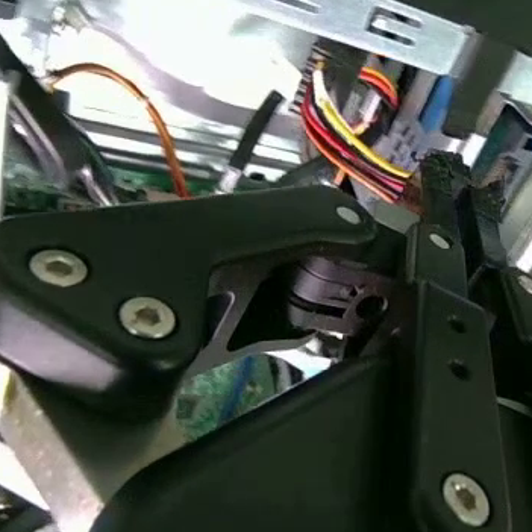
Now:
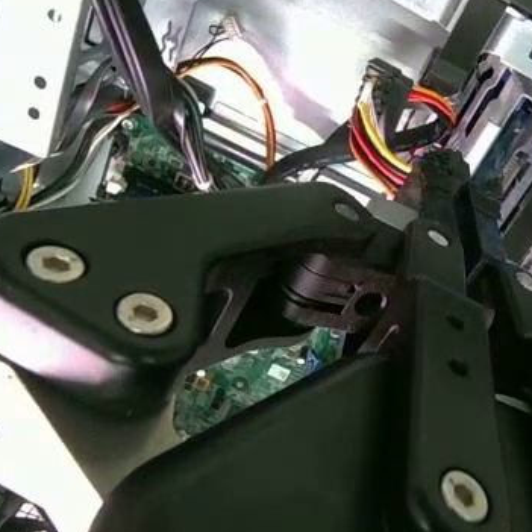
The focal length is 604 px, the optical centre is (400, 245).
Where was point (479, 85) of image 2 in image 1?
hidden
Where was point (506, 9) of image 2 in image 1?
[516, 49]
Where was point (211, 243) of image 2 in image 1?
on the gripper
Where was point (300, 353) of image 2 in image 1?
hidden
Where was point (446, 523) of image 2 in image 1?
on the gripper
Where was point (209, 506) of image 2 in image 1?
on the gripper
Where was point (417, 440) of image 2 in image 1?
on the gripper
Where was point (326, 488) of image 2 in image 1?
on the gripper
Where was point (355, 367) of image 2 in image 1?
on the gripper
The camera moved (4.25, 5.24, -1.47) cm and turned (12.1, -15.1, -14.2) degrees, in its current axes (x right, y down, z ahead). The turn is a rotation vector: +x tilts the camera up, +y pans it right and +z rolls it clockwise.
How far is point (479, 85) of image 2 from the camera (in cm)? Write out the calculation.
Same point in image 1: hidden, so can't triangulate
Estimated depth ≈ 23.3 cm
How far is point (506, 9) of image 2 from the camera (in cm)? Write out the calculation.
Same point in image 1: (516, 49)
Lens distortion: small
With the camera's turn undone = (516, 49) rotated by (-12.1, 15.1, 14.2) degrees = (717, 226)
Parallax in y = 226 − 9 = 217 px
Pixels from centre = 226 − 245 = -19 px
Depth = (focal length × move down − pixels from centre × move ahead) / parallax = (604 × 5.24 − (-19) × (-1.47)) / 217 = (3164.96 − 27.93) / 217 = 3137.03 / 217 = 14.5 cm
